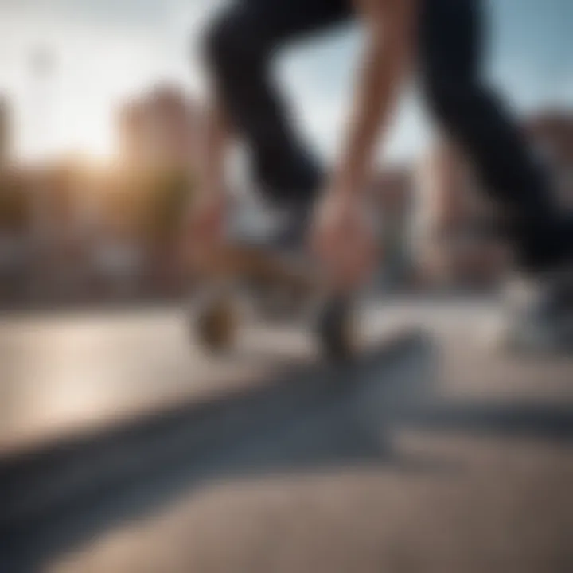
Q: The skateboard wheel at 337,329 width? Give it in centimeters. Number only.
A: 4
Q: How long is the skateboard wheel at 337,329, as best you can tell? Give it in centimeters. Number only.
A: 7
Q: How far away does the skateboard wheel at 337,329 sit from the point where this was shot? Give it in centimeters. Number only.
A: 146
